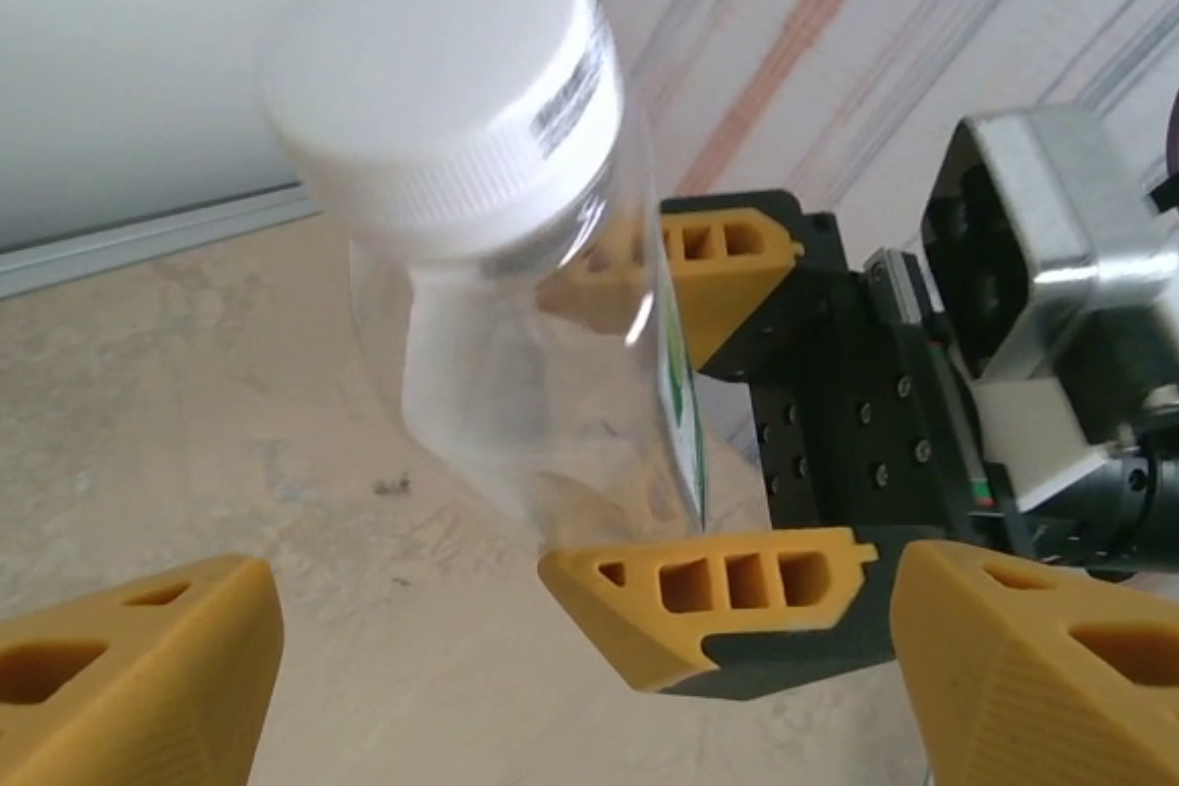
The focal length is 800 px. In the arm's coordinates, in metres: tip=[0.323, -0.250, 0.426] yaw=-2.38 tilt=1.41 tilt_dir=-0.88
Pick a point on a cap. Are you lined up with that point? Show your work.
Cap: at (448, 62)
Where the gripper would land if it went straight down: below the picture
Error right in the picture ~ -0.036 m
Error up in the picture ~ 0.025 m
Picture right, in the arm's axes = (cos(yaw), sin(yaw)) = (cos(-2.38), sin(-2.38)) = (-0.724, -0.690)
Picture up, in the arm's axes = (-sin(yaw), cos(yaw)) = (0.690, -0.724)
Move = error right * picture right + error up * picture up = -0.036 * (-0.724, -0.690) + 0.025 * (0.690, -0.724) = (0.043, 0.007) m
Goal = tip + move = (0.323, -0.250) + (0.043, 0.007) = (0.366, -0.243) m
Length of the move = sqrt(0.043**2 + 0.007**2) = 0.044 m
Lined up (within 0.02 m)? 0.044 >= 0.02, so no
